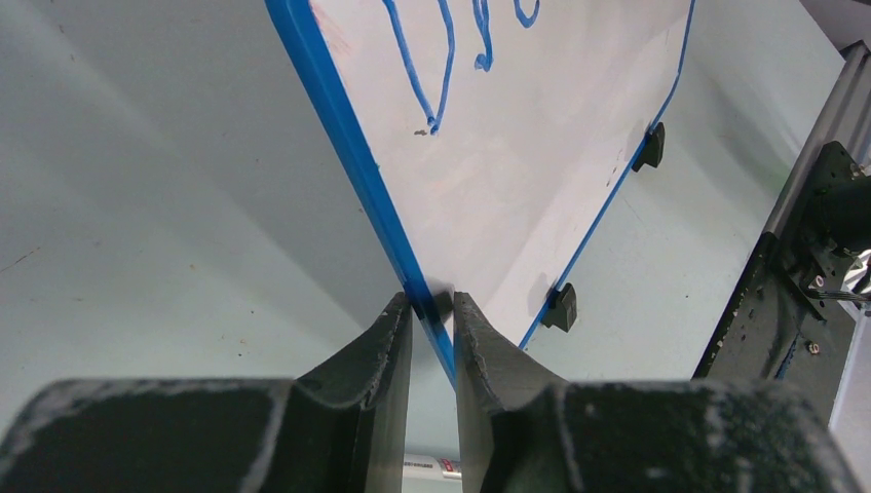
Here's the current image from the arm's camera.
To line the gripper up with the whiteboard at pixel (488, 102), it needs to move 1.7 cm right.
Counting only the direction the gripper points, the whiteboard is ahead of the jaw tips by 4.1 cm.
